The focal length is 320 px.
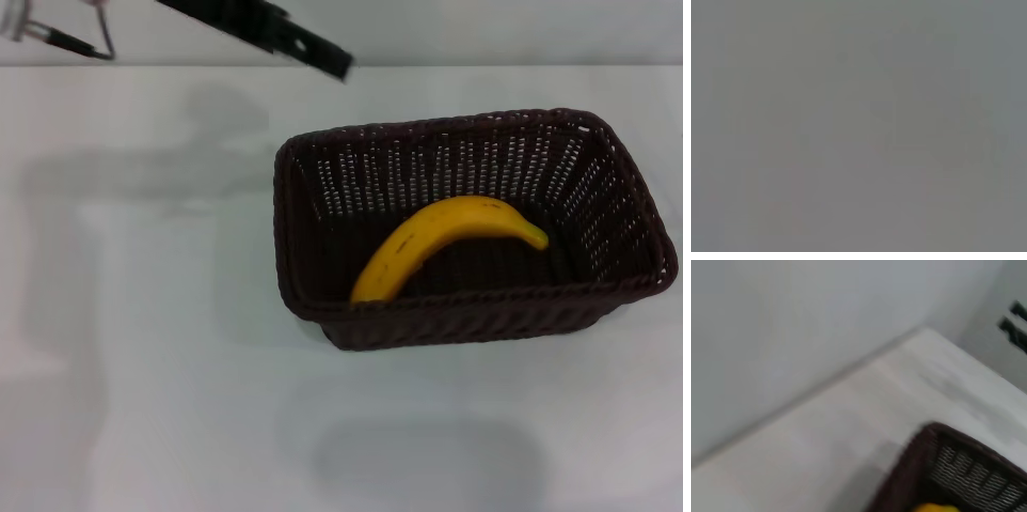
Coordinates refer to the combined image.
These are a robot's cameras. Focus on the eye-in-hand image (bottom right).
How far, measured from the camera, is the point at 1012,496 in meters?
0.448

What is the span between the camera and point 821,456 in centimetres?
50.7

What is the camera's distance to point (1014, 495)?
44.5cm

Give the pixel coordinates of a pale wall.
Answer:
(796, 323)

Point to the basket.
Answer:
(953, 470)

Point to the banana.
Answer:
[932,507]

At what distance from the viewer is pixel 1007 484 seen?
0.439 m

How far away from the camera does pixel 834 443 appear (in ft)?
1.742
